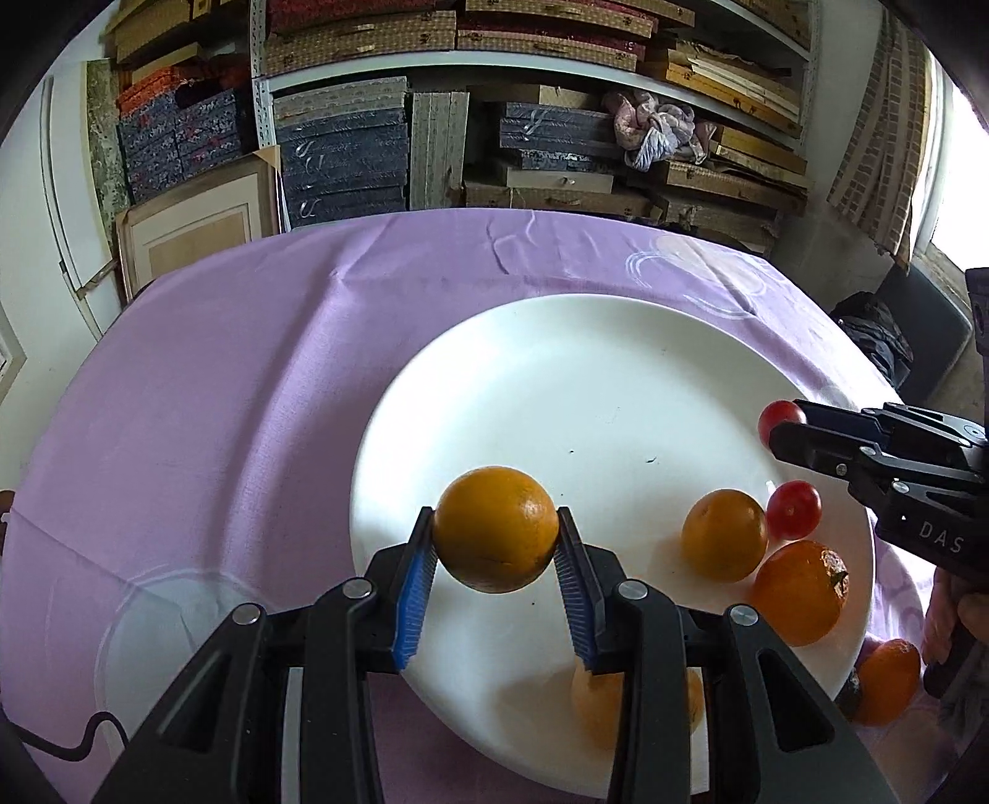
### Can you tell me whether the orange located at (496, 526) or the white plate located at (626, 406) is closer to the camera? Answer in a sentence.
Of the white plate located at (626, 406) and the orange located at (496, 526), the one nearer the lens is the orange.

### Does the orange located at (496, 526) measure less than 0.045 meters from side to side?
Yes

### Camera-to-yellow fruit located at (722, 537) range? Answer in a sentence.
Measured from the camera, the yellow fruit located at (722, 537) is 0.123 meters away.

